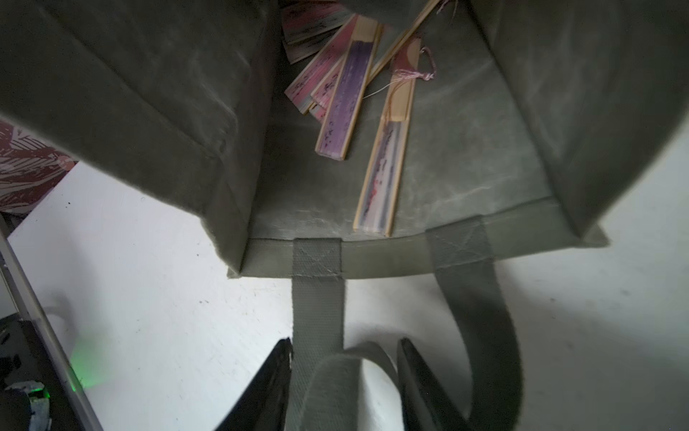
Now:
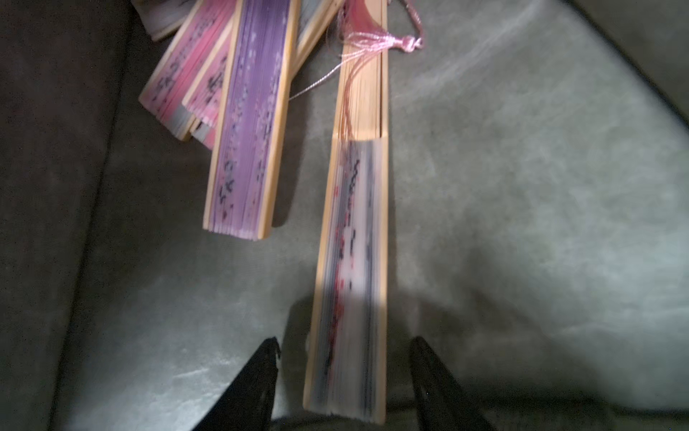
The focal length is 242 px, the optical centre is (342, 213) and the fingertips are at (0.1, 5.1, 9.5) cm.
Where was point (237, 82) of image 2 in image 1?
[340, 87]
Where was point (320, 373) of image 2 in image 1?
[362, 215]
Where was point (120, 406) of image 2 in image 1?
[275, 216]
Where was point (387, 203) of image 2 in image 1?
[403, 149]
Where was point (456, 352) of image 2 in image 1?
[427, 211]
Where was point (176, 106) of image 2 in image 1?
[303, 96]
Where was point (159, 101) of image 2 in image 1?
[294, 94]
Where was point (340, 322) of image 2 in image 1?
[374, 196]
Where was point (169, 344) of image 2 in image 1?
[294, 199]
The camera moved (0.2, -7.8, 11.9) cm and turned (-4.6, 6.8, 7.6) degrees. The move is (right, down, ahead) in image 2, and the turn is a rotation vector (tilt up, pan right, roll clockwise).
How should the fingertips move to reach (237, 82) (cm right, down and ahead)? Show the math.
Same point in image 1: (340, 87)
Lens distortion: small, but non-square pixels can throw off triangulation
Estimated depth: about 10.3 cm
Right of the camera: about -4.5 cm
Down from the camera: about -5.2 cm
Offset = (right, down, depth) - fingertips = (-4.5, -5.2, 10.3) - (0.1, 5.1, 9.5) = (-4.6, -10.3, 0.8) cm
Between the fingers? no
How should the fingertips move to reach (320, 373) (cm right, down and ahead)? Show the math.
Same point in image 1: (362, 215)
Lens distortion: small
Without the rotation = (362, 215) rotated by (4.6, -6.8, -7.6) degrees = (332, 195)
Disparity in y = 195 - 373 = -178 px
Pixels from centre = 195 - 213 = -18 px
Depth = (focal length * move down - pixels from centre * move ahead) / disparity = (242 * (-7.8) - (-18) * 11.9) / (-178) = (-1887.6 - (-214.2)) / (-178) = -1673.4 / (-178) = 9.4 cm
Right of the camera: about -0.8 cm
Down from the camera: about 5.8 cm
Offset = (right, down, depth) - fingertips = (-0.8, 5.8, 9.4) - (0.1, 5.1, 9.5) = (-0.9, 0.7, -0.1) cm
Between the fingers? yes
